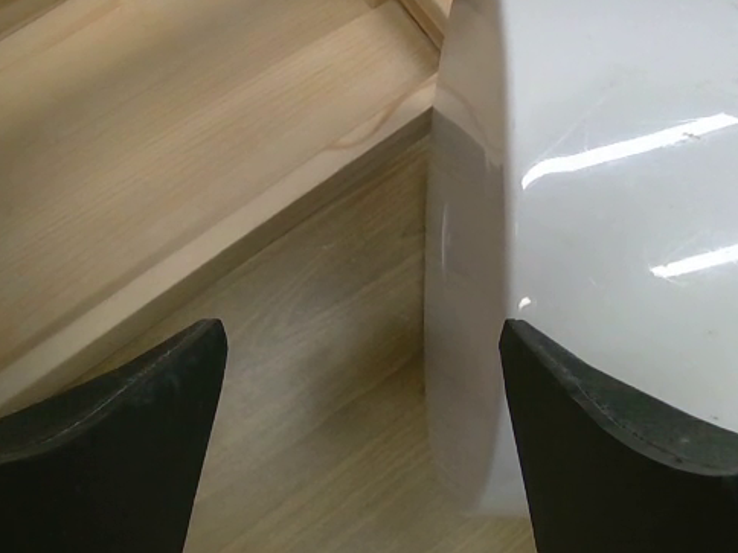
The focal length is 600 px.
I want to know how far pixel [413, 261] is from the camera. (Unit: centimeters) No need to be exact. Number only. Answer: 40
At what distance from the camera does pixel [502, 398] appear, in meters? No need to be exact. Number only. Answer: 0.16
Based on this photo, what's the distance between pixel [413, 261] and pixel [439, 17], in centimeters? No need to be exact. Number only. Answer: 16
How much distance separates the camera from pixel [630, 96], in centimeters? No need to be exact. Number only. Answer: 15
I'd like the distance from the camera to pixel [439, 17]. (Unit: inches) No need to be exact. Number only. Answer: 15
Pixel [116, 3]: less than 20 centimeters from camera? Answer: No.
